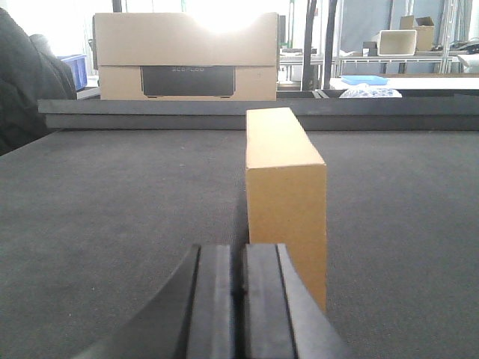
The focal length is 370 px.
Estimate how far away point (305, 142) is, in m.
0.30
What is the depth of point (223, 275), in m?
0.10
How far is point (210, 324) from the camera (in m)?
0.08
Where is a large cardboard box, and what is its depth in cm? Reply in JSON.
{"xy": [183, 56], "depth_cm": 98.7}
